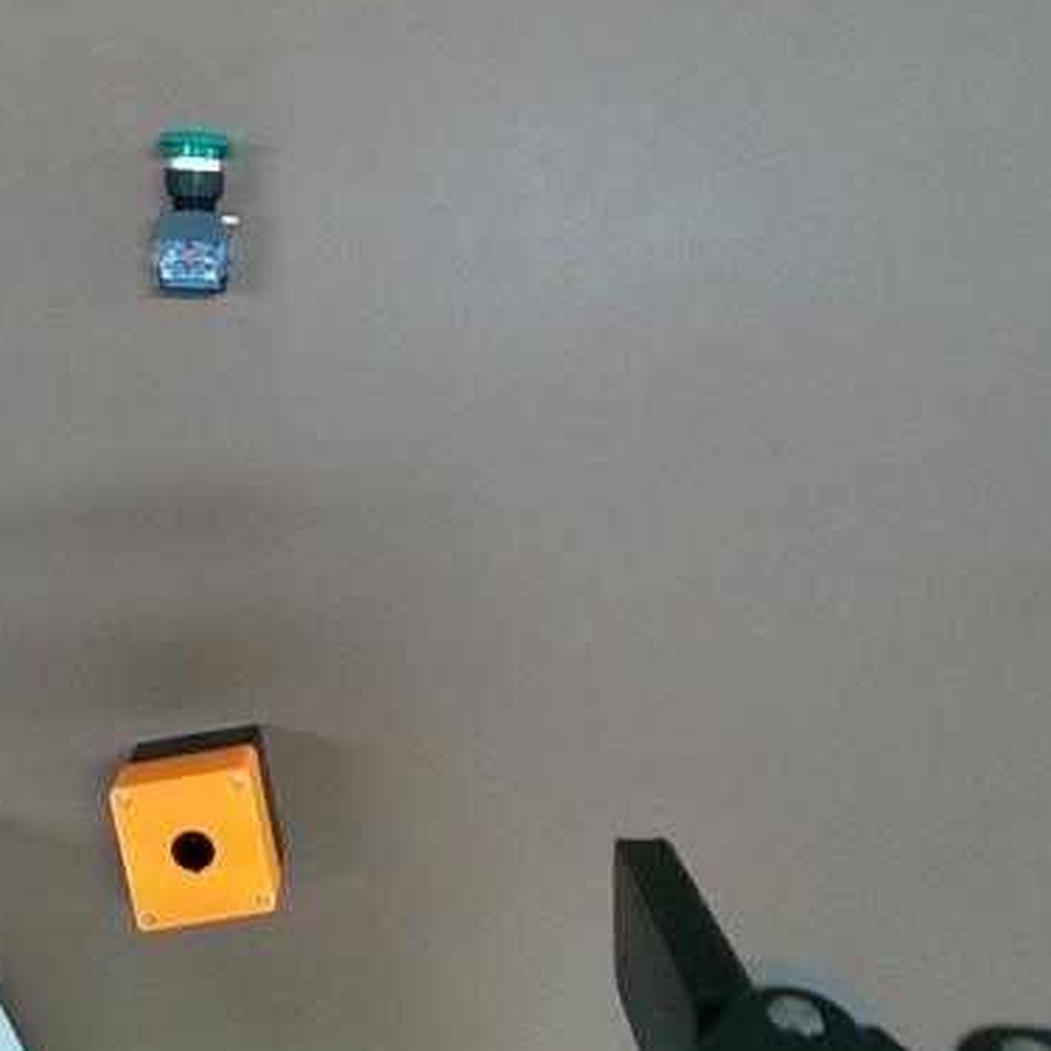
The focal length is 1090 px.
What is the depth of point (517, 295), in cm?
57.4
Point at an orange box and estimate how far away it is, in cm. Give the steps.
Position in the image: (189, 800)
Opposite edges: (181, 739), (211, 919)
Apparent size = √((211 - 181)² + (919 - 739)²) = 182 px
Physical size ≈ 9.4 cm
Distance = focal length × physical size / apparent size = 1090 × 9.4 / 182 = 56.3 cm
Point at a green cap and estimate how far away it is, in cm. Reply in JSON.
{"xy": [183, 141], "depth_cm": 53.8}
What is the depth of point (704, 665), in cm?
60.1
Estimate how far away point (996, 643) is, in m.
0.60
